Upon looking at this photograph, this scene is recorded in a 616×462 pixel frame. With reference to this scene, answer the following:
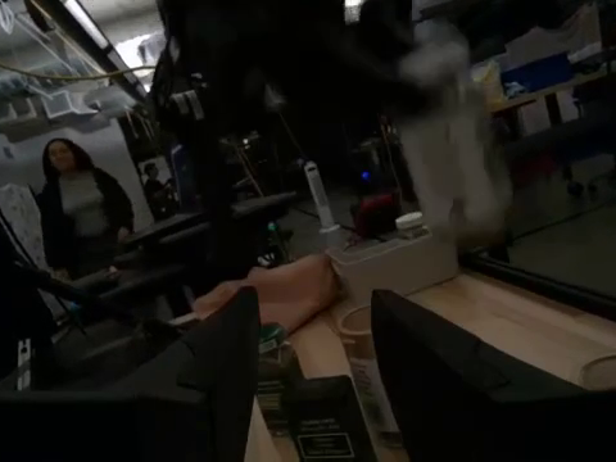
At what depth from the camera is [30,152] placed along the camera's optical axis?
4.55 m

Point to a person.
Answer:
(78, 204)

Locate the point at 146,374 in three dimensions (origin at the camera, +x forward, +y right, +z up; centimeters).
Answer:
(6.1, -2.4, -2.2)

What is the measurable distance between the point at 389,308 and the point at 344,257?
610mm

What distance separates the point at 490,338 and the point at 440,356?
466 millimetres

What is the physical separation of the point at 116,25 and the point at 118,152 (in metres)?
1.44

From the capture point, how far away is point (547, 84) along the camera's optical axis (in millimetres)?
3069

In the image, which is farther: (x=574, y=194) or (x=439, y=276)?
(x=574, y=194)

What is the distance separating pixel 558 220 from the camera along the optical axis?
3.34 m

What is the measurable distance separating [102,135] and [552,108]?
4561 mm

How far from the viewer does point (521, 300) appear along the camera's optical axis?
54.6 cm

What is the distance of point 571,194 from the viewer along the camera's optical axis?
366.3cm

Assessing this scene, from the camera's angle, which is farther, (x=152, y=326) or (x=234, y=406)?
(x=152, y=326)

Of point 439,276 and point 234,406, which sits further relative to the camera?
point 439,276

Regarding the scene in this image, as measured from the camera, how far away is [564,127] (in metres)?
3.23

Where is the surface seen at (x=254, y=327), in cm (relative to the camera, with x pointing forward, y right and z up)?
(9.1, -1.2, -2.1)

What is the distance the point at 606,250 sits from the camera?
2.58m

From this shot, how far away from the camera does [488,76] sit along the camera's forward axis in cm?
282.7
